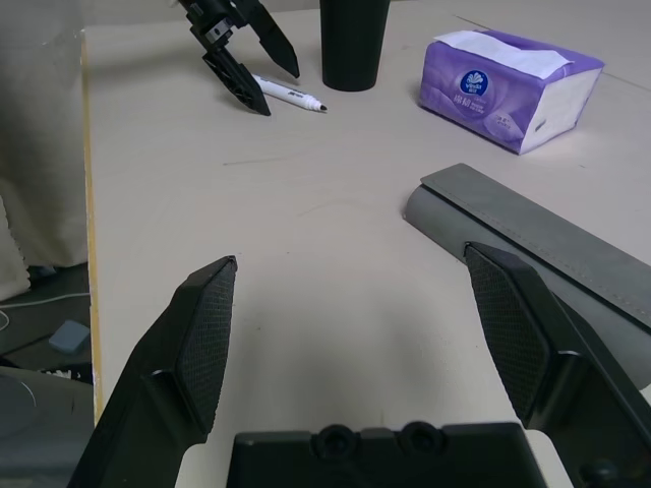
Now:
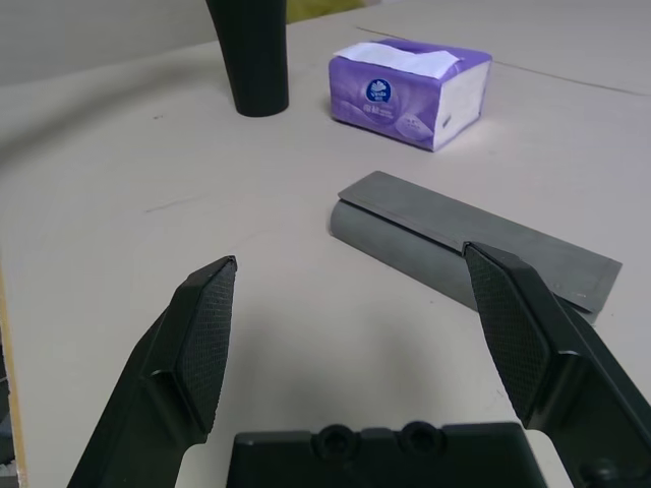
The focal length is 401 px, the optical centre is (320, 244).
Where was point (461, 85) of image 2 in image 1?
[565, 90]
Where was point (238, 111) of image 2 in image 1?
[324, 82]
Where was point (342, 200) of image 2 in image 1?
[423, 186]
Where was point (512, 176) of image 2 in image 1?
[600, 193]
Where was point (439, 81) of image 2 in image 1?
[544, 82]
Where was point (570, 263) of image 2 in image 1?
out of view
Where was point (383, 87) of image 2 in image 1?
[480, 80]
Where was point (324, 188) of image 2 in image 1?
[402, 172]
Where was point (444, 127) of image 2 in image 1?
[535, 131]
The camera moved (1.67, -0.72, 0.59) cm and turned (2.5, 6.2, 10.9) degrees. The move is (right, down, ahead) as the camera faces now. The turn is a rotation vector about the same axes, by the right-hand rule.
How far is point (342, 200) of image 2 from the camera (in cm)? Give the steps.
In image 1: (423, 186)
Lens distortion: small
Corrected for the turn = (423, 186) rotated by (-2.5, -6.2, -10.9) degrees = (367, 191)
Shift in x = 367 - 342 = 25 px
Pixels from centre = 367 - 320 = 47 px
Depth = (focal length * move right - pixels from centre * move ahead) / shift = (401 * 1.67 - 47 * 0.59) / 25 = (669.67 - 27.73) / 25 = 641.94 / 25 = 25.7 cm
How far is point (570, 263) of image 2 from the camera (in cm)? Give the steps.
In image 1: out of view, so can't triangulate
Estimated depth ~ 19.8 cm
